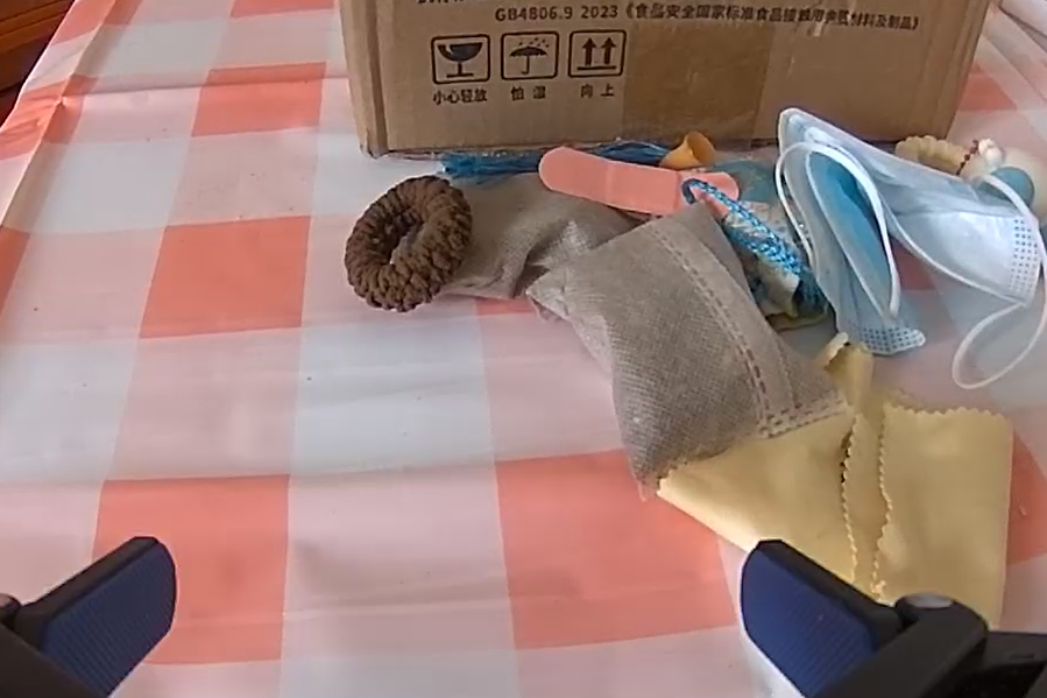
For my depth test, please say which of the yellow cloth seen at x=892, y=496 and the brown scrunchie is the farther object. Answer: The brown scrunchie
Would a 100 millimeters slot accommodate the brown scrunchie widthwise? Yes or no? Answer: Yes
